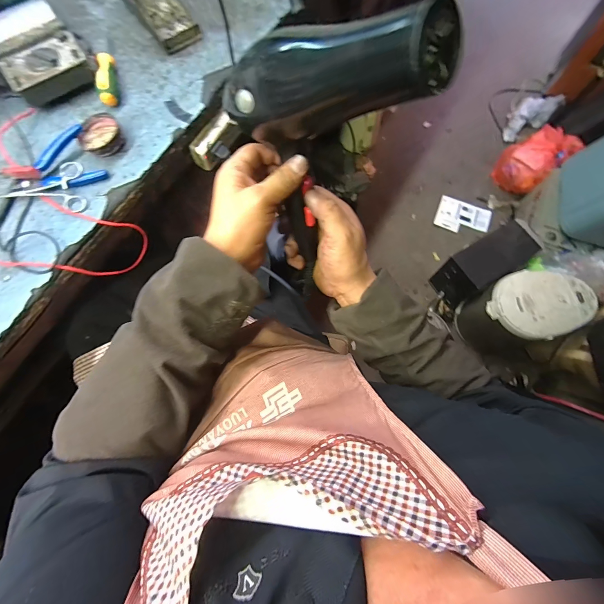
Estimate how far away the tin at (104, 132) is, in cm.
43.6
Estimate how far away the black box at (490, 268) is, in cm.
108.4
